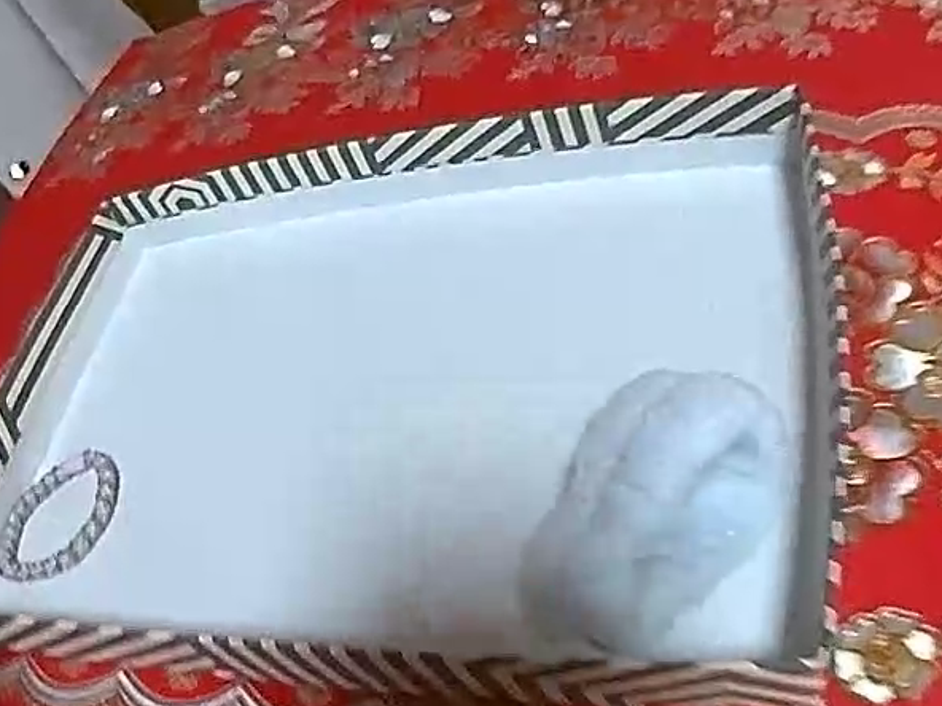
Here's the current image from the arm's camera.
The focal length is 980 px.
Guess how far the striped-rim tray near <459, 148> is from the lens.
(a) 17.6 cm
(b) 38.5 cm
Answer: (b) 38.5 cm
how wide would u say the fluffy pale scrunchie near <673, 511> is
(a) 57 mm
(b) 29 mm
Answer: (a) 57 mm
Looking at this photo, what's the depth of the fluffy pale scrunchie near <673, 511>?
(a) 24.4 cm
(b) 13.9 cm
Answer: (a) 24.4 cm
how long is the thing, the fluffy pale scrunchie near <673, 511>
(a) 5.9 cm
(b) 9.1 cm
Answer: (b) 9.1 cm
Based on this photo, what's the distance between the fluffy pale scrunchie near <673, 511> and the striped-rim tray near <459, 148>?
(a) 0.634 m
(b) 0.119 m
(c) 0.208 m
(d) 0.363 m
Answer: (c) 0.208 m
